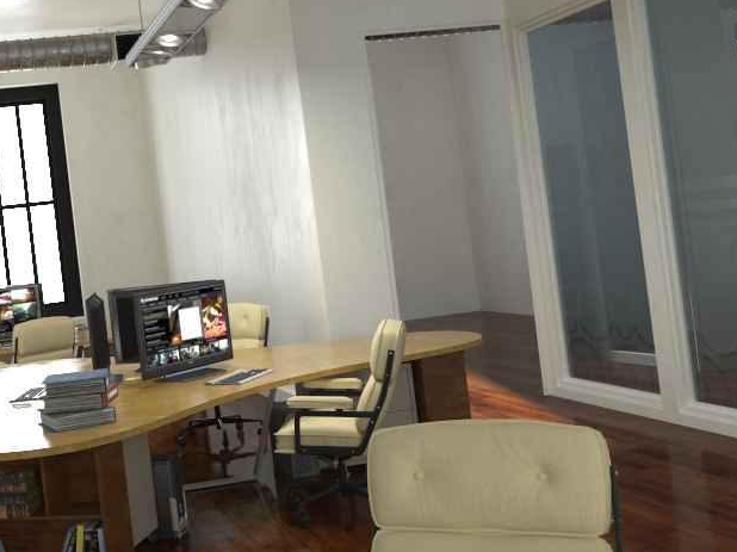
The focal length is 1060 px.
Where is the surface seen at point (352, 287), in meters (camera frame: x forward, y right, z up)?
(8.33, -0.14, -0.09)

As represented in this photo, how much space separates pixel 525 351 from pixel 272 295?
3.23 meters

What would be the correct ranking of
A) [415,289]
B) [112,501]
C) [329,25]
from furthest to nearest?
[415,289]
[329,25]
[112,501]

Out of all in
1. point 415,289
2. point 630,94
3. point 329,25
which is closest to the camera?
point 630,94

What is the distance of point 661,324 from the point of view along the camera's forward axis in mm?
7521

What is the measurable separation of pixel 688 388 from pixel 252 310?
3054 millimetres

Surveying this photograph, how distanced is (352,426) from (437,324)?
9336 mm

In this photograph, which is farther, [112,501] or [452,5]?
[452,5]

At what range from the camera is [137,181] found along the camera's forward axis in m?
14.5

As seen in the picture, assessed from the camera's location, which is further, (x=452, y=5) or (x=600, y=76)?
(x=452, y=5)

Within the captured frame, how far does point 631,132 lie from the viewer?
7.50 meters

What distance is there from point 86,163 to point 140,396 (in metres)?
9.17

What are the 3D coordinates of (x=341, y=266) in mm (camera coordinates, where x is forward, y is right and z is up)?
(8286, -216, 75)

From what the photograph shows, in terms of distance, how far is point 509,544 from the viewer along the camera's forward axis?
2.81 meters

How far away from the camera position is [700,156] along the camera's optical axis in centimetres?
704

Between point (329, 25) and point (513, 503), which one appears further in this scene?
point (329, 25)

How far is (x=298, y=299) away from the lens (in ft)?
29.1

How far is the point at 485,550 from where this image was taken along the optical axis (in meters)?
2.82

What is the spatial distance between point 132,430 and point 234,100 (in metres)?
5.70

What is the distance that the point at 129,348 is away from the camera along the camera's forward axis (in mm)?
6930

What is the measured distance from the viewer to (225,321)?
263 inches

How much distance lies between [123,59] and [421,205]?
6.80m

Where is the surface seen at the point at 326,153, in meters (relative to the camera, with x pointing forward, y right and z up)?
(8.24, -0.33, 0.95)
